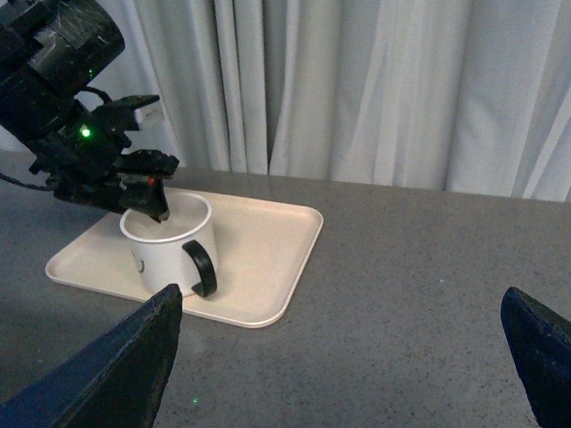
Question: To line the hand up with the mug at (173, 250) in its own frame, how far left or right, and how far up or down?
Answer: Left 14.3 cm; down 15.2 cm

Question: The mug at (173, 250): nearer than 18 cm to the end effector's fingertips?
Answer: No

